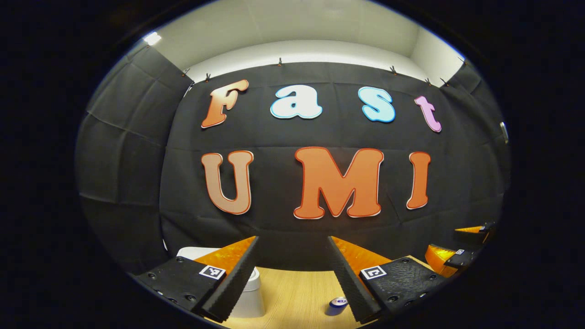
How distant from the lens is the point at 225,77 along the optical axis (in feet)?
2.530

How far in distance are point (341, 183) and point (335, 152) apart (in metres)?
0.140

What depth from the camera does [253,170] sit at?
0.622 meters

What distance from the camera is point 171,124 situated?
67.7cm

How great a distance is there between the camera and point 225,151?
0.667m

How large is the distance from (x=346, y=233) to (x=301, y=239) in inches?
7.76

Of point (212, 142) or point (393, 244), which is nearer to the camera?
point (393, 244)

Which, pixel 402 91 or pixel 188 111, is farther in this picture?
pixel 188 111

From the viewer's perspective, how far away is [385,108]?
1.840 feet

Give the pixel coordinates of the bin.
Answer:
[249, 292]

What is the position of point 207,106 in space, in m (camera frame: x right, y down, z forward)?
(-0.548, -0.444, 0.755)

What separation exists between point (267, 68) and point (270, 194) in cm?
85.1

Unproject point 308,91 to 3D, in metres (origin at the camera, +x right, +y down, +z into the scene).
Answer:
(0.081, -0.430, 0.645)

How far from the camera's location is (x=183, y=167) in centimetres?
65.2

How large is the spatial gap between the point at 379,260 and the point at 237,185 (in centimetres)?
60.9

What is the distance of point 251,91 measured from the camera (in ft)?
2.322

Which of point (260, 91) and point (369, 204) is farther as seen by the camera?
point (260, 91)

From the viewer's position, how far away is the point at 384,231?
1.654 feet
